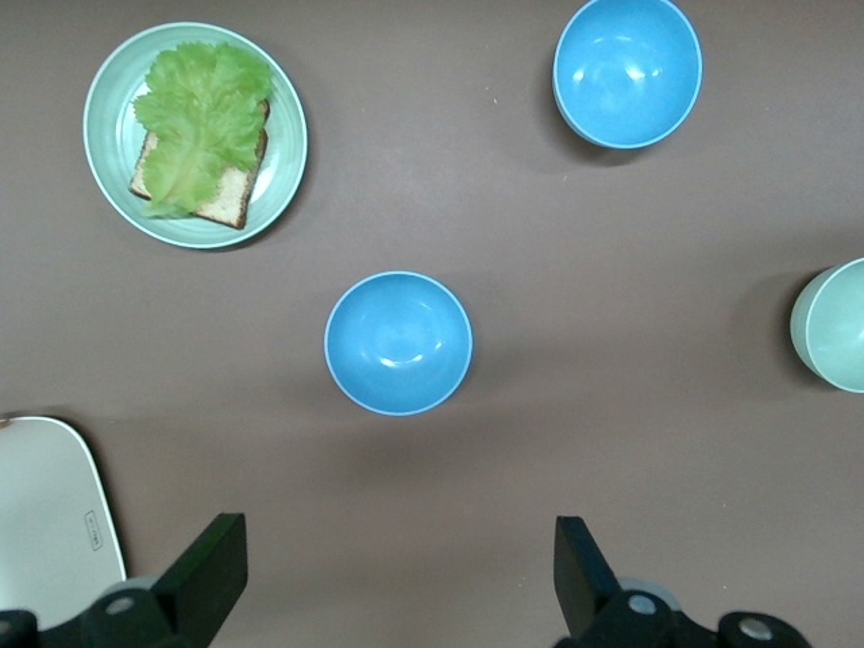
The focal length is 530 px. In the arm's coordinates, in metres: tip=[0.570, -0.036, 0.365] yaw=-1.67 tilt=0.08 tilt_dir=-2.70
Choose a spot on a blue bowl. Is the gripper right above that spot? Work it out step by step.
Blue bowl: pixel (398, 344)
Where the gripper would land: (411, 338)
Gap right in the picture ≈ -0.012 m
Gap up in the picture ≈ -0.006 m
Picture right, in the arm's axes = (cos(yaw), sin(yaw)) = (cos(-1.67), sin(-1.67)) = (-0.099, -0.995)
Picture up, in the arm's axes = (-sin(yaw), cos(yaw)) = (0.995, -0.099)
Move = gap right * picture right + gap up * picture up = -0.012 * (-0.099, -0.995) + (-0.006) * (0.995, -0.099) = (-0.005, 0.013) m
Target = tip + move = (0.570, -0.036) + (-0.005, 0.013) = (0.565, -0.023) m
Distance to move = sqrt((-0.005)^2 + 0.013^2) = 0.014 m
Lined up (within 0.02 m)? 0.014 < 0.02, so yes
